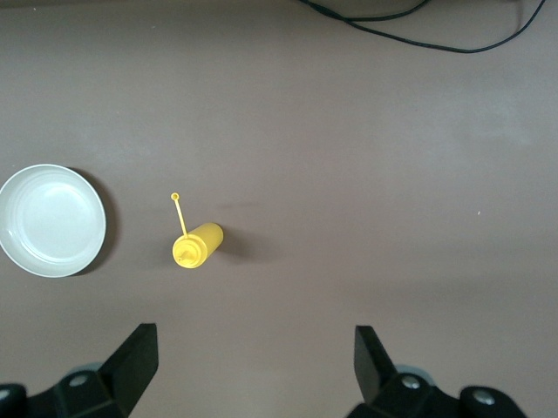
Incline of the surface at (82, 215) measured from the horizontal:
1 deg
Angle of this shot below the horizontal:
84 deg
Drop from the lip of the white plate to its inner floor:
1.7 cm
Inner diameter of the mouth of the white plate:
18.6 cm
